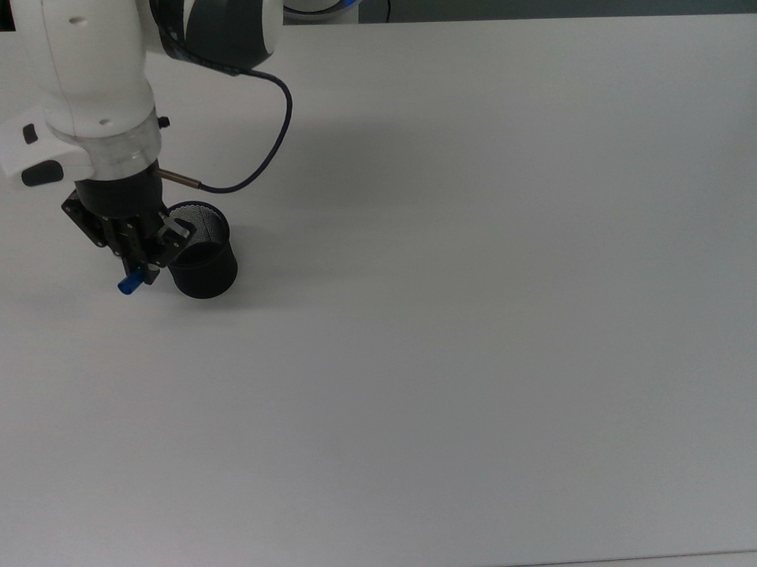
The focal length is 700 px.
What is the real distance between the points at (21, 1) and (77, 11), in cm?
3.8
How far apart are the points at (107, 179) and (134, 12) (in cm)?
15.4
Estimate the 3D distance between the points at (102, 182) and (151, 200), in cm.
5.1
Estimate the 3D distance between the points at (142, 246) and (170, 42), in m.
0.212
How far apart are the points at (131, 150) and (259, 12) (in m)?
0.152
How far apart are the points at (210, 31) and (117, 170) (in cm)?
13.8
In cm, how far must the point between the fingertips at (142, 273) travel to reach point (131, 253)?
3.1
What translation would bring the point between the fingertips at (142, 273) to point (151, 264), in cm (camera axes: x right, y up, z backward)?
2.0, 0.9, 3.2
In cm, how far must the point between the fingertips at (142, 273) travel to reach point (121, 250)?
4.8
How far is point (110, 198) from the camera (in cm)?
61.5
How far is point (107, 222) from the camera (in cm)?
67.2
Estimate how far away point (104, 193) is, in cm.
60.9
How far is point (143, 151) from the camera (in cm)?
58.9
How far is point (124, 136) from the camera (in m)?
0.562
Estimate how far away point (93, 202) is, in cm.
62.3
